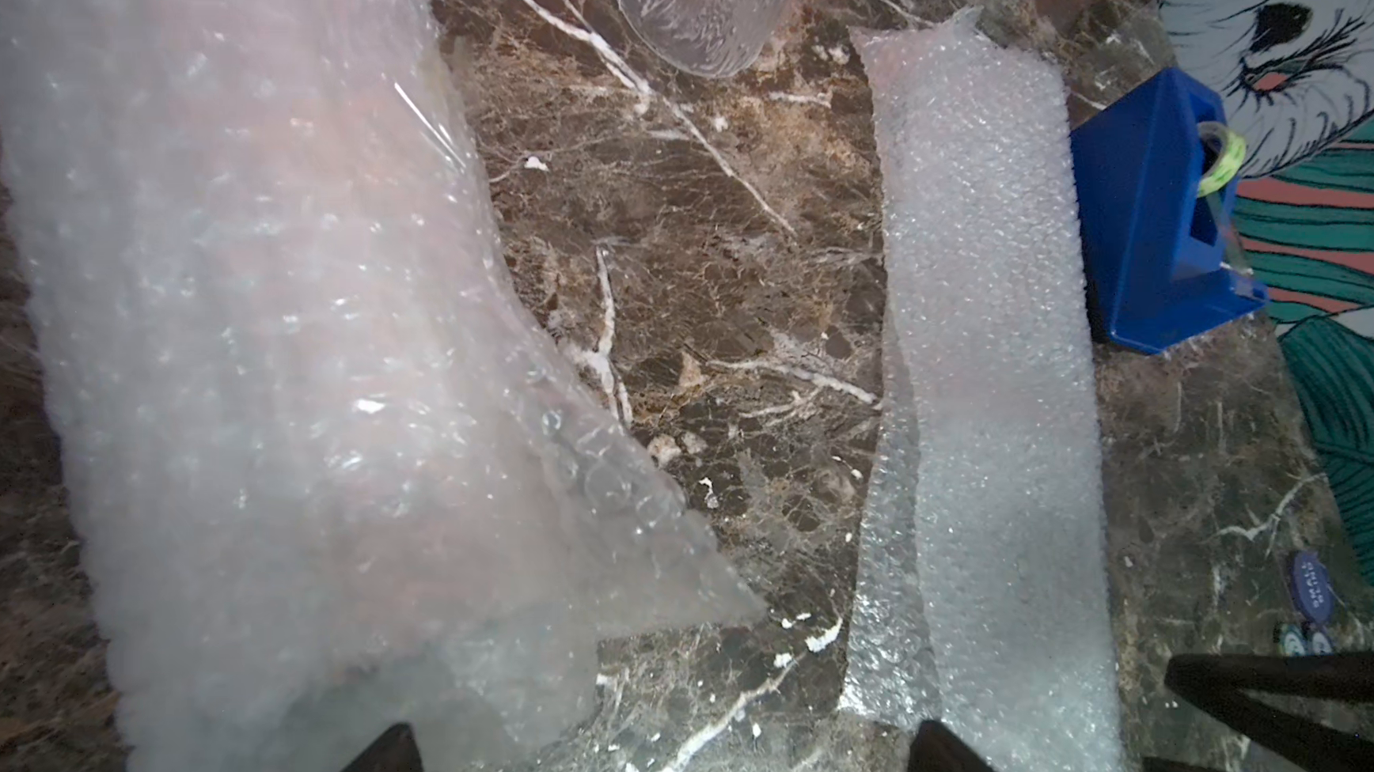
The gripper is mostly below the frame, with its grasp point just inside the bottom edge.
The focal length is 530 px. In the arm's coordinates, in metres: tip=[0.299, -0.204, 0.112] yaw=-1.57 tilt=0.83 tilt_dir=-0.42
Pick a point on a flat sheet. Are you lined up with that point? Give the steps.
Flat sheet: at (991, 438)
Where the gripper would land if lowered vertically: (546, 682)
Gap right in the image ~ 0.237 m
Gap up in the image ~ 0.107 m
Image right, in the arm's axes = (cos(yaw), sin(yaw)) = (cos(-1.57), sin(-1.57)) = (0.001, -1.000)
Image up, in the arm's axes = (-sin(yaw), cos(yaw)) = (1.000, 0.001)
Move = gap right * image right + gap up * image up = 0.237 * (0.001, -1.000) + 0.107 * (1.000, 0.001) = (0.107, -0.237) m
New position = tip + move = (0.299, -0.204) + (0.107, -0.237) = (0.406, -0.441) m
Distance to move = sqrt(0.107**2 + (-0.237)**2) = 0.260 m
Lined up (within 0.02 m)? 0.260 >= 0.02, so no
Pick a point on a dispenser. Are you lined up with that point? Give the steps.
Dispenser: at (1149, 210)
Where the gripper would land if lowered vertically: (546, 682)
Gap right in the image ~ 0.354 m
Gap up in the image ~ 0.248 m
Image right, in the arm's axes = (cos(yaw), sin(yaw)) = (cos(-1.57), sin(-1.57)) = (0.001, -1.000)
Image up, in the arm's axes = (-sin(yaw), cos(yaw)) = (1.000, 0.001)
Move = gap right * image right + gap up * image up = 0.354 * (0.001, -1.000) + 0.248 * (1.000, 0.001) = (0.248, -0.354) m
New position = tip + move = (0.299, -0.204) + (0.248, -0.354) = (0.547, -0.558) m
Distance to move = sqrt(0.248**2 + (-0.354)**2) = 0.432 m
Lined up (within 0.02 m)? 0.432 >= 0.02, so no
